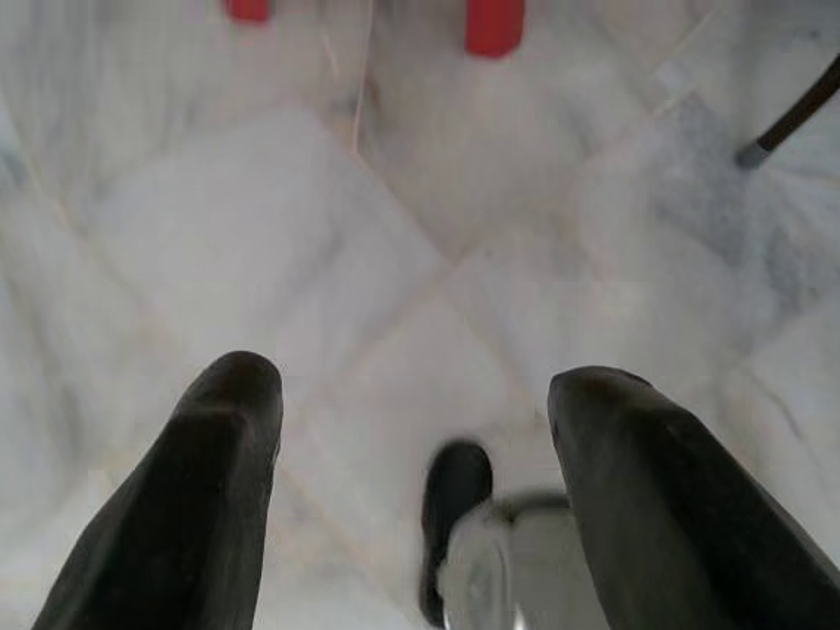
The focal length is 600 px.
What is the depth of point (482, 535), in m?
0.325
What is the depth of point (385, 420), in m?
0.636
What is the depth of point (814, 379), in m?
0.641
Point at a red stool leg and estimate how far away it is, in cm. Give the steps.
Pixel: (498, 28)
Edge pixels: (467, 28), (523, 28)
Span in pixels = 523 - 467 = 56 px
Physical span ~ 5.9 cm
Distance = focal length * physical span / span in pixels = 600 * 5.9 / 56 = 63.2 cm
